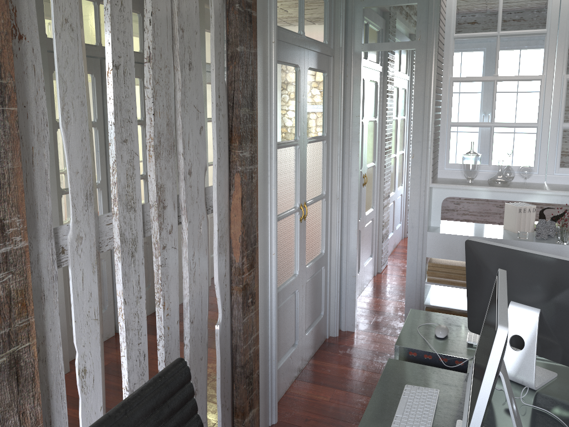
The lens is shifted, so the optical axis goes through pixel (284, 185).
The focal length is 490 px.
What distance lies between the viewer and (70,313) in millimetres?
3390

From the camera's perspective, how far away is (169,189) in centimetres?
181

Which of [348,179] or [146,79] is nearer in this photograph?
[146,79]

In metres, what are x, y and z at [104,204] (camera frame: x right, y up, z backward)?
(-1.32, -0.14, -3.60)

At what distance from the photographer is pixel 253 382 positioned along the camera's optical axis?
8.14 feet

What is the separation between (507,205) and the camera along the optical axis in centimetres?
356

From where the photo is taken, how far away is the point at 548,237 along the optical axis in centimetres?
337

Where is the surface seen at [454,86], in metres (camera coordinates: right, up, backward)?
(1.26, 0.74, -3.65)

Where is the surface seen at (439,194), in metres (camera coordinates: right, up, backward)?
(1.15, -0.06, -3.63)

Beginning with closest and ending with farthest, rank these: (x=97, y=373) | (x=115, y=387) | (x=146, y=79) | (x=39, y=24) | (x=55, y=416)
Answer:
(x=55, y=416), (x=97, y=373), (x=146, y=79), (x=39, y=24), (x=115, y=387)

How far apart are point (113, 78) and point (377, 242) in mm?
4023

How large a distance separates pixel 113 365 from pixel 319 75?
240 centimetres

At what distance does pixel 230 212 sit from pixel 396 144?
3963mm

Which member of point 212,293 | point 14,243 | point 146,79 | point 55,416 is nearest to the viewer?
point 14,243

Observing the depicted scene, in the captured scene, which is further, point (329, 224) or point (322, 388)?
point (329, 224)

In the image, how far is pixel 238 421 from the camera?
7.95 ft

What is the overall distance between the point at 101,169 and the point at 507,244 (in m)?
2.88

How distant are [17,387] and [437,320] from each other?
178 cm

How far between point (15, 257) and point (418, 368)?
1465mm

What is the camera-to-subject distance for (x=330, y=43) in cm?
339

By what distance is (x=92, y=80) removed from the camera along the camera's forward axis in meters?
3.44

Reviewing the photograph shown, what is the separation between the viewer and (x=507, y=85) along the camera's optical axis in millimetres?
3506

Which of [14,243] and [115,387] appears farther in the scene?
[115,387]
